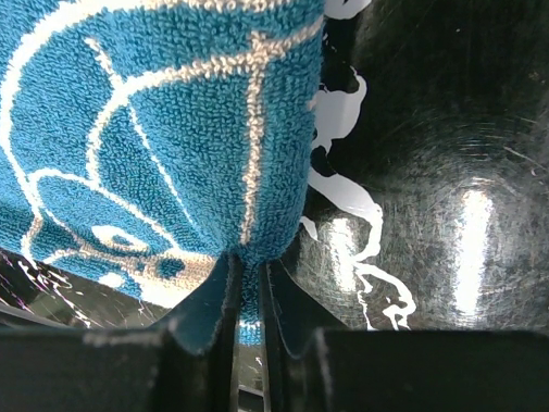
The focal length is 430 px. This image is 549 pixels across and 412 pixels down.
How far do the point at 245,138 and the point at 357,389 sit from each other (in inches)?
2.83

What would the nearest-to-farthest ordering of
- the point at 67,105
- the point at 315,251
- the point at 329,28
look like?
the point at 329,28 → the point at 67,105 → the point at 315,251

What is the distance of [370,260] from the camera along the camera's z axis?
137 millimetres

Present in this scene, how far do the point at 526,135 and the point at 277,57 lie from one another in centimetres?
5.4

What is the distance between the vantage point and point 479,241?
0.115 m

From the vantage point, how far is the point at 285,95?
0.094 metres

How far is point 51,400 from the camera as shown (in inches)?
1.20

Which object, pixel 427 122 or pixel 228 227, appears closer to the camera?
pixel 427 122

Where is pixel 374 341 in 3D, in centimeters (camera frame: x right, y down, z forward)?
(0.8, 1.1, 3.5)

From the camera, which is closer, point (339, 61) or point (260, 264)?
point (339, 61)

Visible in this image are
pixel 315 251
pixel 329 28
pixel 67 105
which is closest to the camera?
pixel 329 28

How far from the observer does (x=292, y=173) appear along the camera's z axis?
111 mm

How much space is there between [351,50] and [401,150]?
2.8 centimetres

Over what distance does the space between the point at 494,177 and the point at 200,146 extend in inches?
2.74

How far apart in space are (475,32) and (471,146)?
1.03 inches

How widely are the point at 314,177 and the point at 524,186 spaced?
0.167 feet

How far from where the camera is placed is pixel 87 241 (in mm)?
166

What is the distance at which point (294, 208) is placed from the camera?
0.121 metres

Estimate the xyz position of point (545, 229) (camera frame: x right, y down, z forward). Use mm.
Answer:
(65, 6, 105)

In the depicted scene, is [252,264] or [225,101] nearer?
[225,101]

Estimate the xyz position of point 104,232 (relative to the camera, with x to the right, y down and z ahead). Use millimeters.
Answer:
(-63, 10, 156)

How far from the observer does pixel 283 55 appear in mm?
88

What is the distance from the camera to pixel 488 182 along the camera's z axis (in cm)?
10.1
